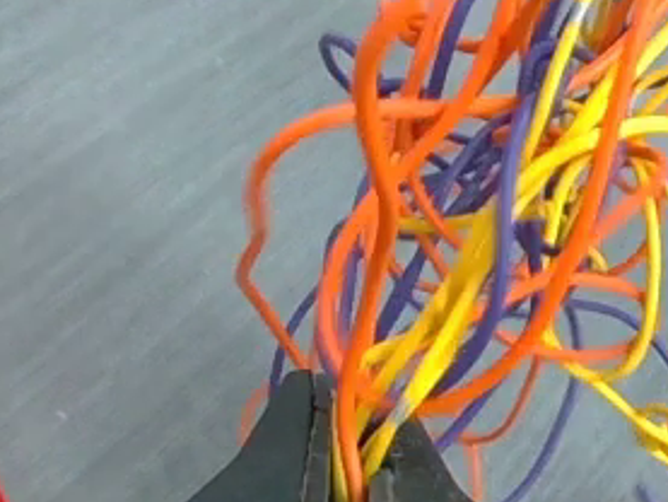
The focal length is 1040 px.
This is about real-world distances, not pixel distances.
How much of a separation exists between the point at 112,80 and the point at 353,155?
84 mm

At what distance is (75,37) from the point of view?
0.353 meters

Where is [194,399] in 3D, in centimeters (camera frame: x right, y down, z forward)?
(-4.0, 4.3, 29.8)

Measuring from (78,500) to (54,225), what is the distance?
85mm

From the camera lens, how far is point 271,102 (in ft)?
1.192

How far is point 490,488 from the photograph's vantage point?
0.310 m

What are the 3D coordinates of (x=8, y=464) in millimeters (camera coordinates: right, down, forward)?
(-85, 56, 274)

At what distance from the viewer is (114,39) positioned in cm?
35.7

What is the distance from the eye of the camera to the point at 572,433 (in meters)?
0.328

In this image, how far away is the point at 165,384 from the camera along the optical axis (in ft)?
0.978

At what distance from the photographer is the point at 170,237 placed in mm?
324

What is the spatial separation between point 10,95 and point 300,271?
0.350ft

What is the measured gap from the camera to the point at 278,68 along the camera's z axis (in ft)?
1.221

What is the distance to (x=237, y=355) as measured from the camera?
1.015 feet

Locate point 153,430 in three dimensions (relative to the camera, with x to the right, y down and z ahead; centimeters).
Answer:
(-5.0, 5.0, 29.0)
